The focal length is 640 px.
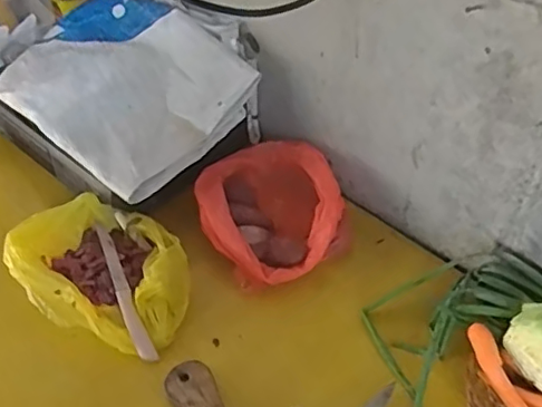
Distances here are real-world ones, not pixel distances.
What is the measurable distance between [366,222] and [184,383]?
1.186 feet

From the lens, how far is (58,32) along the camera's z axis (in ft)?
3.321

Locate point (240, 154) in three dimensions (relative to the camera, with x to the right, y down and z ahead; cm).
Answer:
(-4.7, -7.2, 96.5)

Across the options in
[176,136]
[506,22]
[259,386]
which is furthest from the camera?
[176,136]

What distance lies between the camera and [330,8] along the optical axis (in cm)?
78.8

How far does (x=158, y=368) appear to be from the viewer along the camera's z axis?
749 millimetres

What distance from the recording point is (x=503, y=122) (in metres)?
0.714

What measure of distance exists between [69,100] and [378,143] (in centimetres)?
44.5

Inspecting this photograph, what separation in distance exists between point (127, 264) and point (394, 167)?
383mm

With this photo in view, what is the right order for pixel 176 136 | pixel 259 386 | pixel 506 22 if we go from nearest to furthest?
pixel 506 22
pixel 259 386
pixel 176 136

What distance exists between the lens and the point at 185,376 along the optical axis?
0.736m

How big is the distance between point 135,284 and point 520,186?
47.5 centimetres

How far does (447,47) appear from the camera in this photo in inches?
28.21

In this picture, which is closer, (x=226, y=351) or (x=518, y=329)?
(x=518, y=329)

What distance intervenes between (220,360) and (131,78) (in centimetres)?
42.4

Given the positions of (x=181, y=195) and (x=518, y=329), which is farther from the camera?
(x=181, y=195)

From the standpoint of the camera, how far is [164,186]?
889 millimetres

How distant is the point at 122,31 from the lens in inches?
39.58

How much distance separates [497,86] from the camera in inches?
27.53

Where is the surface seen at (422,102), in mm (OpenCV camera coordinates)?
(179, -120, 787)

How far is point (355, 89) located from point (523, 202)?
0.258 m

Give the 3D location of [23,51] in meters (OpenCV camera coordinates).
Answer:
(-0.396, -0.242, 1.019)

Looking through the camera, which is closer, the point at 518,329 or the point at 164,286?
the point at 518,329
